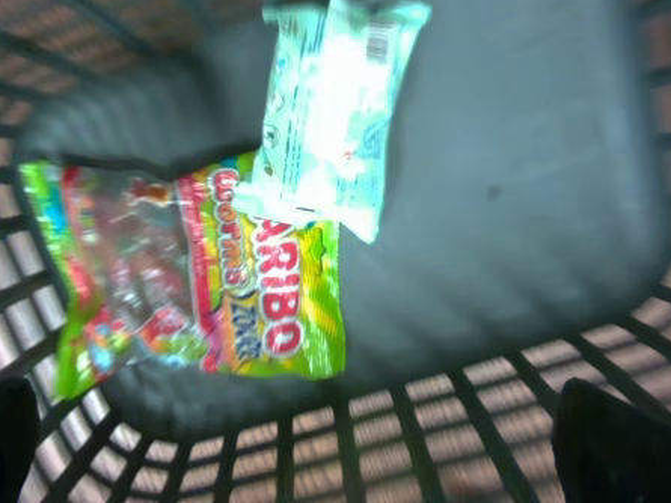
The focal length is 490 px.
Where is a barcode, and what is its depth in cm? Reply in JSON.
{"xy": [380, 27], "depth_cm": 24.8}
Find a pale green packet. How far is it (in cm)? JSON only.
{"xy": [346, 44], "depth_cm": 24.7}
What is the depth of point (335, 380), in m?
0.311
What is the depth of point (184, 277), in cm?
28.1
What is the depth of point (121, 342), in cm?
28.5
